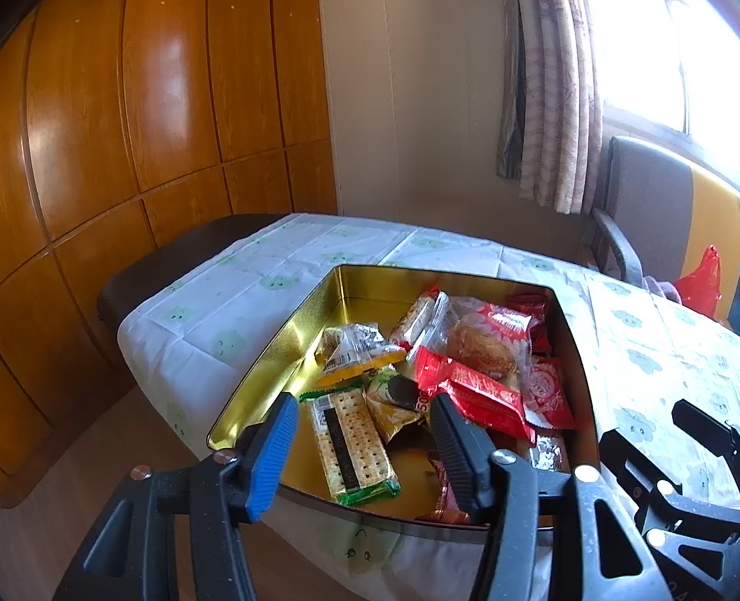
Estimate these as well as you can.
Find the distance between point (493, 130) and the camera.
115.4cm.

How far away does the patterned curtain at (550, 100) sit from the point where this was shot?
76.4cm.

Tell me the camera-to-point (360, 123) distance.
149.9cm.

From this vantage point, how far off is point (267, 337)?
35.5cm.

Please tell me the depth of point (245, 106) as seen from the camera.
106.3cm.

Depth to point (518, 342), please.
25.1cm.

